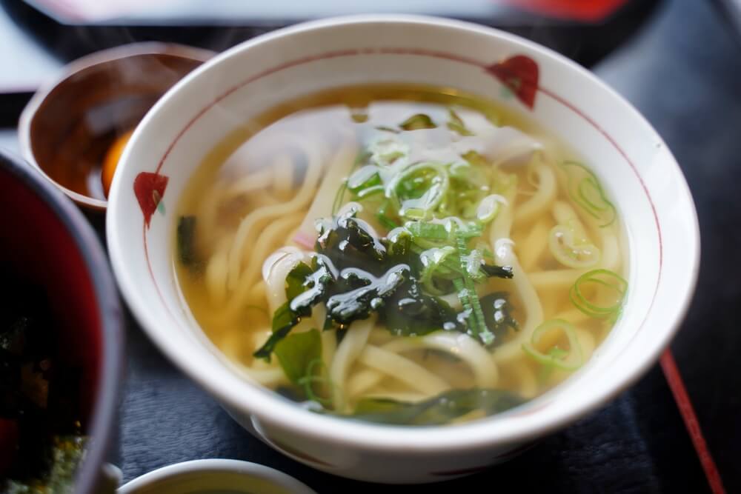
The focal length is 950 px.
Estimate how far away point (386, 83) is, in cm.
30.6
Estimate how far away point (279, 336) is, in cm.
25.7
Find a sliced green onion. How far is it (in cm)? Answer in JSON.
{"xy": [589, 193], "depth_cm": 29.1}
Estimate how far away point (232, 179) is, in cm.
29.4
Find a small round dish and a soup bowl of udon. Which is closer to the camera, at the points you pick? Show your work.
Small round dish: at (97, 112), depth ≈ 32.6 cm
Soup bowl of udon: at (400, 242), depth ≈ 27.1 cm
Comparison: 27.1 < 32.6
Answer: soup bowl of udon
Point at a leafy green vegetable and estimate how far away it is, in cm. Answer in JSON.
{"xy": [436, 407], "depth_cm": 24.7}
